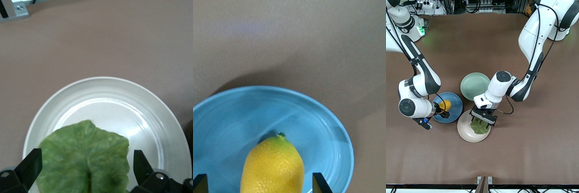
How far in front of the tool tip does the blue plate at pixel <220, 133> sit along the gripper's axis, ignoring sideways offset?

1.5 inches along the approach axis.

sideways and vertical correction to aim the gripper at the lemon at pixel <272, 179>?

About 0.4 inches right and 0.1 inches down.

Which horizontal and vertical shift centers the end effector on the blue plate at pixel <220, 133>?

Shift 1.8 inches left and 1.2 inches up.

